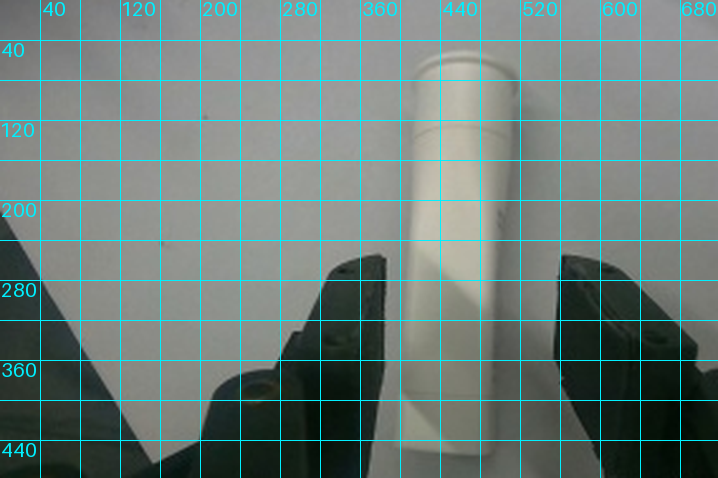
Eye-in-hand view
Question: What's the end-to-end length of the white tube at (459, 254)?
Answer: About 9.4 cm

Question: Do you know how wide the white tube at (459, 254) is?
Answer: About 2.1 cm

